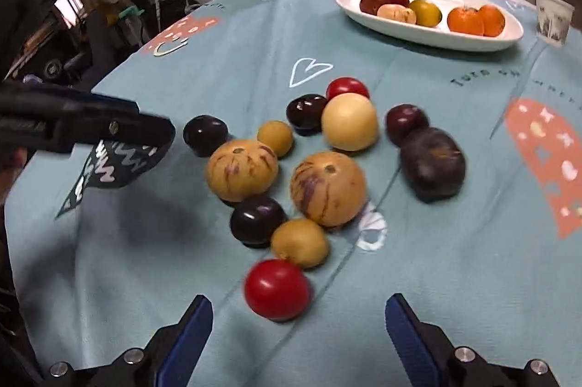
Prompt: Plotting raw top-origin pixel (x, y) centers on a standard y-up chart, which point sits nearer the chart's top, the red tomato at (276, 289) or the tan fruit at (243, 168)?
Response: The red tomato

Prompt: If a vertical line is drawn on the image halfway between the red tomato at (276, 289) and the brighter orange at (462, 19), is the red tomato at (276, 289) to its right or left?
Response: Left

Prompt: Splitting the image with a vertical line between the brighter orange at (462, 19) and the tan fruit at (243, 168), is the brighter orange at (462, 19) in the left or right part?
Response: Right

Prompt: Flicking between left and right images of a stereo camera here, which would appear to jump more: the brighter orange at (462, 19) or the red tomato at (276, 289)?
Response: The red tomato

